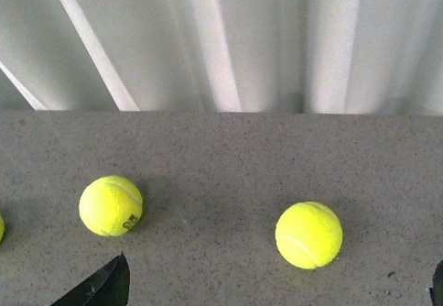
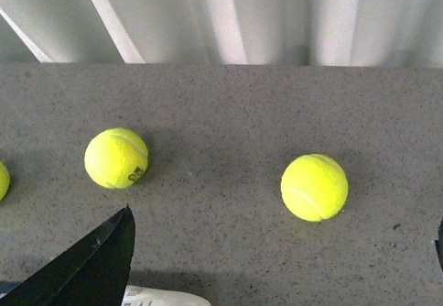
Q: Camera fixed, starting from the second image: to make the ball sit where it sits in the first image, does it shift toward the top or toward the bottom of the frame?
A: toward the bottom
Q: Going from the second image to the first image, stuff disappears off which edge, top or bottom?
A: bottom
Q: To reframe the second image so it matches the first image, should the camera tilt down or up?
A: up
